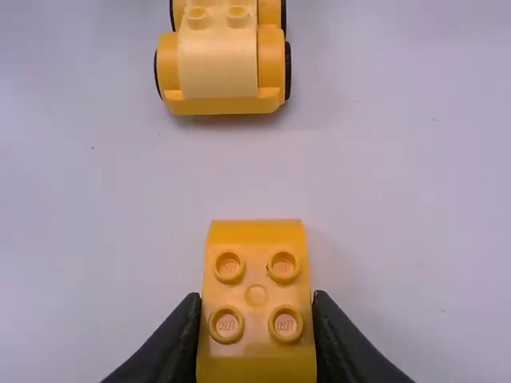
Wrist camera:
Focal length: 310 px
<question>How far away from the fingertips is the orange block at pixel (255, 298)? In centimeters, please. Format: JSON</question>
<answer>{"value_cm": 1.0}</answer>
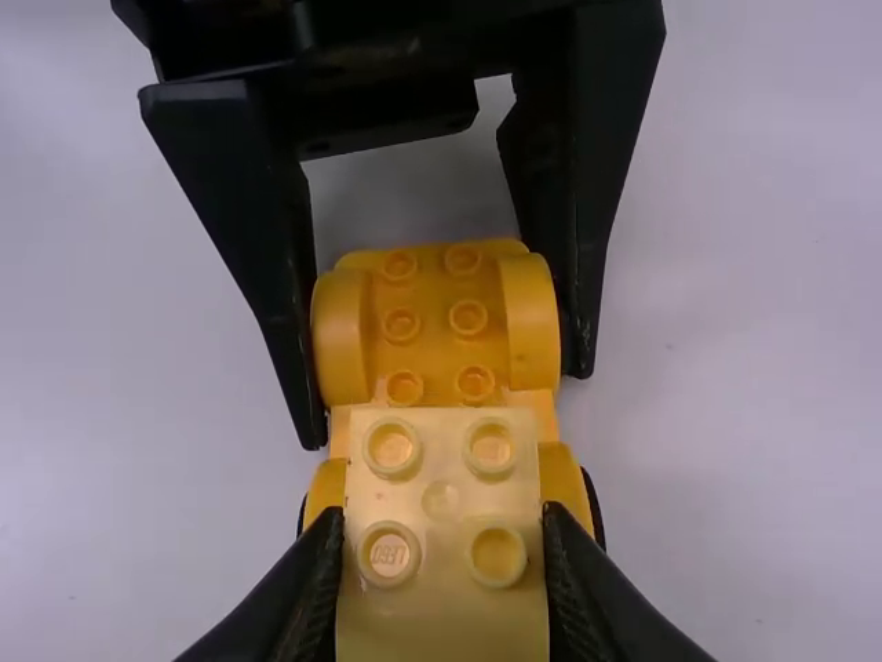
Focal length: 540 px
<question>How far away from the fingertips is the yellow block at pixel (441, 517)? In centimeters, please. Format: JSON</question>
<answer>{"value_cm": 1.0}</answer>
